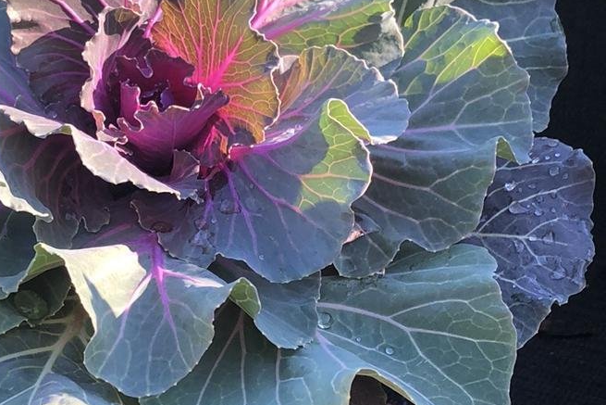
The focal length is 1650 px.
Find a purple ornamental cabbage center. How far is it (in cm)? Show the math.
Position in the image: (158, 110)
Endpoints: (107, 62), (215, 162)
Size in pixels = √((215 - 107)² + (162 - 62)²) = 147 px
Real size ≈ 6.5 cm
Depth = focal length × real size / size in pixels = 1650 × 6.5 / 147 = 73.0 cm
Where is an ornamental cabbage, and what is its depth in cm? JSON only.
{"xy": [147, 145], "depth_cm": 72.5}
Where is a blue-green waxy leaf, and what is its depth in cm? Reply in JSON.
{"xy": [357, 335], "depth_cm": 71.6}
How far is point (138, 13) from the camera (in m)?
0.717
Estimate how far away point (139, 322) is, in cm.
67.8
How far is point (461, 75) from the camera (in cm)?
72.6
